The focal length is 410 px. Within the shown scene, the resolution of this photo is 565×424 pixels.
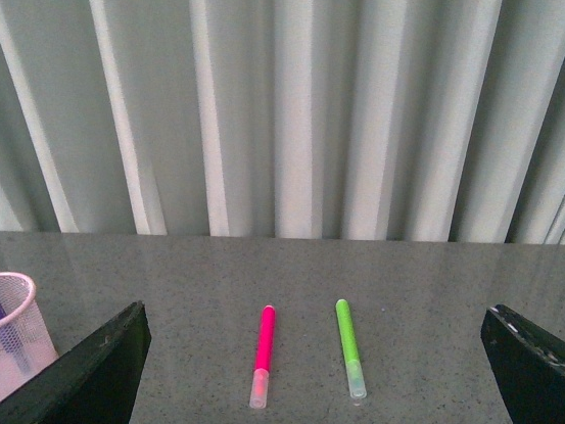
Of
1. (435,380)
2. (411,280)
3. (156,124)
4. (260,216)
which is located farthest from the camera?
(260,216)

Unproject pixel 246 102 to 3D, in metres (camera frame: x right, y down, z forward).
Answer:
(-0.052, -0.157, 0.589)

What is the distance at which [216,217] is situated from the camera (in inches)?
25.90

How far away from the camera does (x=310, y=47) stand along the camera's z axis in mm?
519

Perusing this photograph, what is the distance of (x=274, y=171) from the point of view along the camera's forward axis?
25.09 inches

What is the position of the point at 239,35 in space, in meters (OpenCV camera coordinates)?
(-0.057, -0.233, 0.541)

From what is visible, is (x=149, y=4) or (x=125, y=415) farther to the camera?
(x=149, y=4)

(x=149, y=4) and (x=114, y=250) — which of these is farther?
(x=114, y=250)

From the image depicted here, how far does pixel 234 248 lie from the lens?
2.088 feet

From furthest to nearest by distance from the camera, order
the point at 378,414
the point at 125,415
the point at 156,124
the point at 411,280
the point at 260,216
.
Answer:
the point at 260,216 > the point at 156,124 > the point at 411,280 > the point at 378,414 > the point at 125,415

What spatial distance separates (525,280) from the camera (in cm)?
56.3

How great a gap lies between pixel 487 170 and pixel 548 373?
0.587 meters

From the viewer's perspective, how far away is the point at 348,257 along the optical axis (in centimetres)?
61.3

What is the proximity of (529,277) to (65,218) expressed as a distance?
2.339 feet

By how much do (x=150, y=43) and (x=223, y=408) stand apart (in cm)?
46.3

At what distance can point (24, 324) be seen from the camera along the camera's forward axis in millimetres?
352

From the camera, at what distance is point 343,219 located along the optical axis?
0.676 meters

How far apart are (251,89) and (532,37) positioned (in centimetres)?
36.4

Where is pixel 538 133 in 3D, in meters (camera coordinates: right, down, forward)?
(0.348, -0.107, 0.557)

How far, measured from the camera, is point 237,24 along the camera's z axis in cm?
53.2

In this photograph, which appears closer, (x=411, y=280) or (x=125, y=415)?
(x=125, y=415)

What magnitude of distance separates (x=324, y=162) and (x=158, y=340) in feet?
1.130

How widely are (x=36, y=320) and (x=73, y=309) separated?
13.8 cm
